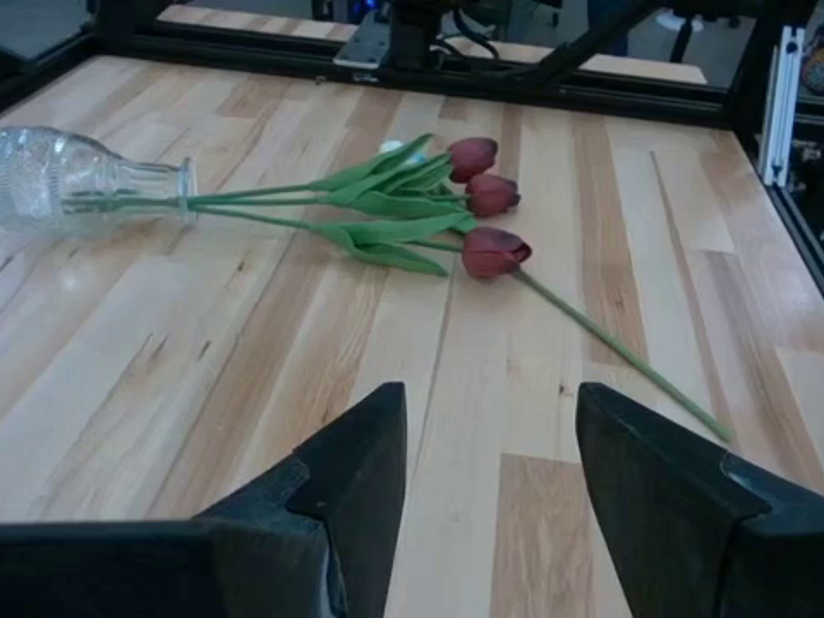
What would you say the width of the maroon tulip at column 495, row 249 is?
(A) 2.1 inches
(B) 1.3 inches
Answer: B
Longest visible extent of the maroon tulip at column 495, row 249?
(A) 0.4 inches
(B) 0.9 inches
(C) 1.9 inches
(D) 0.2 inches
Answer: C
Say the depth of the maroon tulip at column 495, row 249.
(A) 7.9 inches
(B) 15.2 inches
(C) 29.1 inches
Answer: B
